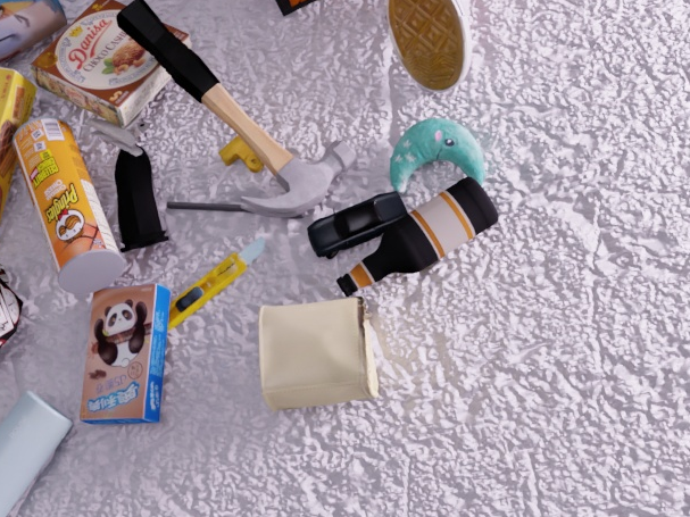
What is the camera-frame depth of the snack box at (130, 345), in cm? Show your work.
Opposite edges: (131, 286), (119, 423)
Physical span parallel to the image plane ≈ 15.3 cm
Span in the image = √((131 - 119)² + (423 - 286)²) = 138 px
Focal length ≈ 1040 px
Distance from the camera = focal length × physical span / span in the image = 1040 × 15.3 / 138 = 115.3 cm
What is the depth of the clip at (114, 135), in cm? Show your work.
Opposite edges: (83, 123), (142, 135)
Physical span parallel to the image plane ≈ 7.2 cm
Span in the image = √((142 - 83)² + (135 - 123)²) = 60 px
Distance from the camera = focal length × physical span / span in the image = 1040 × 7.2 / 60 = 124.8 cm
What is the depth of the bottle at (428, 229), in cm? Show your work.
Opposite edges: (342, 291), (487, 194)
Physical span parallel to the image plane ≈ 18.7 cm
Span in the image = √((487 - 342)² + (291 - 194)²) = 174 px
Distance from the camera = focal length × physical span / span in the image = 1040 × 18.7 / 174 = 111.8 cm
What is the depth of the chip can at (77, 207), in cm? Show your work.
Opposite edges: (29, 121), (98, 290)
Physical span parallel to the image plane ≈ 21.3 cm
Span in the image = √((98 - 29)² + (290 - 121)²) = 183 px
Distance from the camera = focal length × physical span / span in the image = 1040 × 21.3 / 183 = 121.0 cm
